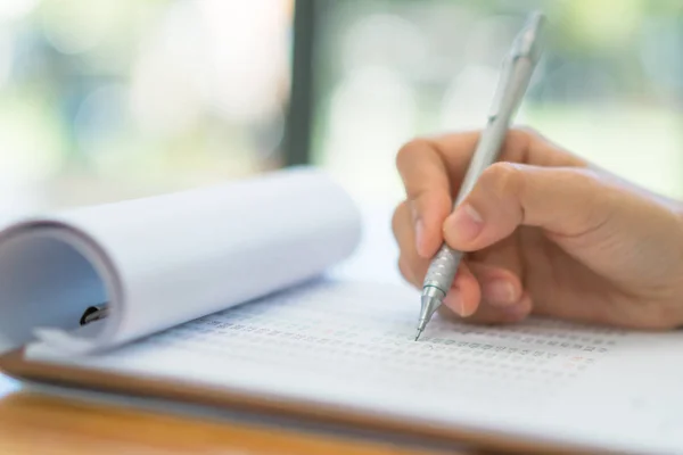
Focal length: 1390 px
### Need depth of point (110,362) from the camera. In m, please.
Around 0.415 m.

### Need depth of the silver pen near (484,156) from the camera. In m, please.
Around 0.510 m.

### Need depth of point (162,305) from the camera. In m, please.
Around 0.432 m.

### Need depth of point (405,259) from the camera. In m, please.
Around 0.518 m.

